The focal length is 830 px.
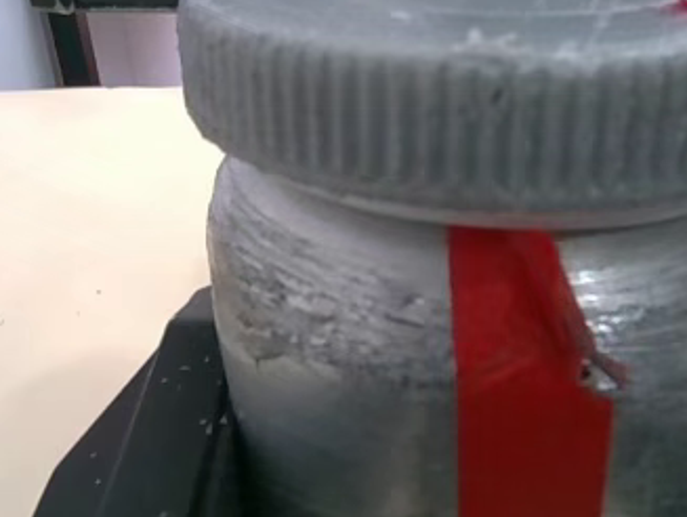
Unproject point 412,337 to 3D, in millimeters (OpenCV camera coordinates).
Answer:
(5, 5, 56)

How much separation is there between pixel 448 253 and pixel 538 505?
19 millimetres

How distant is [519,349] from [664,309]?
0.01 metres

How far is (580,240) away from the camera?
2.13 inches

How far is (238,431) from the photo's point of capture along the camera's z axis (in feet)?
0.23

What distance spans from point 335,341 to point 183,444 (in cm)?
1.7

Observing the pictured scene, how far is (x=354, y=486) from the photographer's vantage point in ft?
0.20

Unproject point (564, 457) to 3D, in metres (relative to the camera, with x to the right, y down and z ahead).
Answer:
(0.015, 0.014, 0.056)

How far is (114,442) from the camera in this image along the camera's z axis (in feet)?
0.22

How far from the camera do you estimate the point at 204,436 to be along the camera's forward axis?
0.217ft

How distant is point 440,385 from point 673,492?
0.02m

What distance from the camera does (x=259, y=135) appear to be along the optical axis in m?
0.06

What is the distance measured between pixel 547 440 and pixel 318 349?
0.02 metres

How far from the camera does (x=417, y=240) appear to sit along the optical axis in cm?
5.5

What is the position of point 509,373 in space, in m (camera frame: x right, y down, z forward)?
(0.011, 0.008, 0.055)

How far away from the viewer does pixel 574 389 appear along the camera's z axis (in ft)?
0.18

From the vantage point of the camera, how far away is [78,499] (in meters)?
0.06
